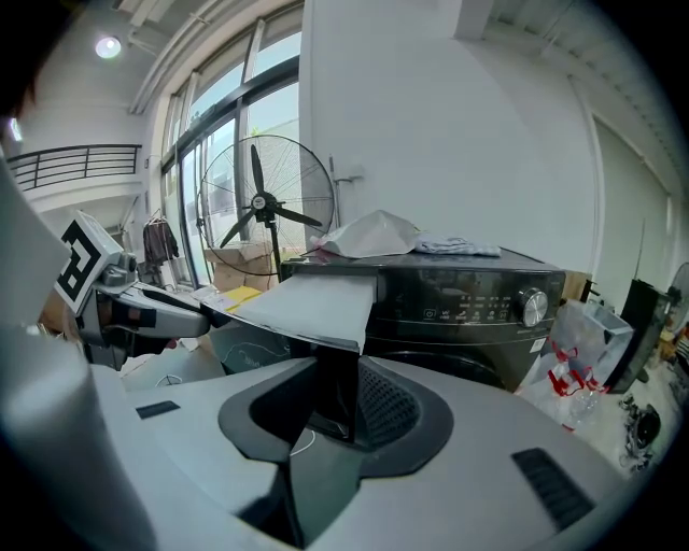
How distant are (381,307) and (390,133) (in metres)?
1.002

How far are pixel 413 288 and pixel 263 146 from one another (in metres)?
0.998

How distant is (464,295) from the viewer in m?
0.215

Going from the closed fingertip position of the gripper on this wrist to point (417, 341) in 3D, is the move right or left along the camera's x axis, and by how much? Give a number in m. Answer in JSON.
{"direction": "right", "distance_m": 0.139}

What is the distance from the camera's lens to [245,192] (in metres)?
1.393

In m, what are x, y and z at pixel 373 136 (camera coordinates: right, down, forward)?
(0.183, -0.816, 0.754)

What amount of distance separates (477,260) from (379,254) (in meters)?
0.184

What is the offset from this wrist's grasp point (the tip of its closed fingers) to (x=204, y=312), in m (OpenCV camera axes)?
(-0.155, -0.012, 0.051)

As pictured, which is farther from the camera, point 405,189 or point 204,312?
point 405,189

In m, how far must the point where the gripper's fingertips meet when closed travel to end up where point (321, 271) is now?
0.207

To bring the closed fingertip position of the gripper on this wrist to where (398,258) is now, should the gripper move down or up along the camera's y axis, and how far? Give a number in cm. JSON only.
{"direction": "up", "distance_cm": 8.7}

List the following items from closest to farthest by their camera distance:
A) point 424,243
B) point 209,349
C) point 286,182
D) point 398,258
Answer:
point 398,258 < point 424,243 < point 286,182 < point 209,349

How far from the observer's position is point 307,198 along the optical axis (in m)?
0.849

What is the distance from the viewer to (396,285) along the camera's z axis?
246 mm

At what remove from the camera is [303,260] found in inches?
12.94

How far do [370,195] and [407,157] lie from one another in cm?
30.1

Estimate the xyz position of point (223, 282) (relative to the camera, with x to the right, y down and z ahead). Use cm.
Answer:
(-100.5, 4.0, 121.5)

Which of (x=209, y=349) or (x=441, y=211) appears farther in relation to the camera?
(x=209, y=349)

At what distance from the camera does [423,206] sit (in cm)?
80.9

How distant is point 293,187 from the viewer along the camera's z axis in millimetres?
899

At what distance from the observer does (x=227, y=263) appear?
1082 millimetres

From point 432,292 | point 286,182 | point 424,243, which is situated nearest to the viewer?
point 432,292

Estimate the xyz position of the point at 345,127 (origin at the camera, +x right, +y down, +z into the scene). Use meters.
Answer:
(0.023, -0.905, 0.774)

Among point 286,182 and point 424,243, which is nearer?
point 424,243

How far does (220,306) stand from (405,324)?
88.6 cm

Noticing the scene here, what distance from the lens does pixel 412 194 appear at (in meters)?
0.807

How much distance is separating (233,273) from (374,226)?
4.244ft
